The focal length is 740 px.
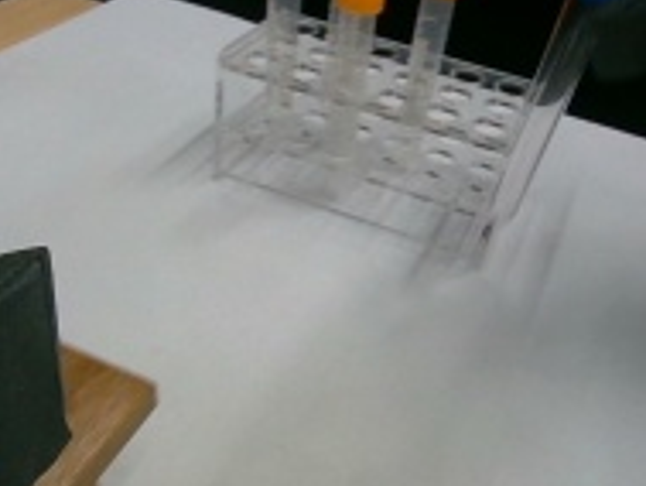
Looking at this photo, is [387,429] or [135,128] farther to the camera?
[135,128]

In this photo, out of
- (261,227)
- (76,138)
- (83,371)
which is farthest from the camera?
(76,138)

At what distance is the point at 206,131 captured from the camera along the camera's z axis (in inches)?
17.82

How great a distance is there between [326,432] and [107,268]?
13.2 cm

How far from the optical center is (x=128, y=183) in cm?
40.1

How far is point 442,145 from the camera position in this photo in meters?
0.38

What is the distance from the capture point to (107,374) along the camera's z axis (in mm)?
187

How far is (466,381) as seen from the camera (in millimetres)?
314

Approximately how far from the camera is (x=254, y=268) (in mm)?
356

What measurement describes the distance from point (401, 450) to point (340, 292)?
9.0 cm

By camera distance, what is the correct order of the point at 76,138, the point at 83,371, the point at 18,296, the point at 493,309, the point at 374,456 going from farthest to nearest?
1. the point at 76,138
2. the point at 493,309
3. the point at 374,456
4. the point at 83,371
5. the point at 18,296

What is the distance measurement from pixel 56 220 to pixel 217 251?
0.08 metres

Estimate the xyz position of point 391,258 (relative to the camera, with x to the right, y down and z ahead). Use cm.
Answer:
(3.4, 0.8, 37.4)

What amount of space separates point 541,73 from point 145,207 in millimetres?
217

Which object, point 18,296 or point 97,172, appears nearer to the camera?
point 18,296

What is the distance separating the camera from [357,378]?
1.012ft

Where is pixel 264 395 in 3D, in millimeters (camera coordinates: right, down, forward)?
(-23, 61, 297)

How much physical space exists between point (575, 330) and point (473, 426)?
3.36 inches

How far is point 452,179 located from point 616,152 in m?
0.17

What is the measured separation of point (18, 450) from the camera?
3.26 inches

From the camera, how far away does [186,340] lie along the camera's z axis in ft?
1.04

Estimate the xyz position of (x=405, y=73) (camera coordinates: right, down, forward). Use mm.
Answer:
(43, -88, 389)

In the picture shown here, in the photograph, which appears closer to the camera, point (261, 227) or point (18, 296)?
point (18, 296)
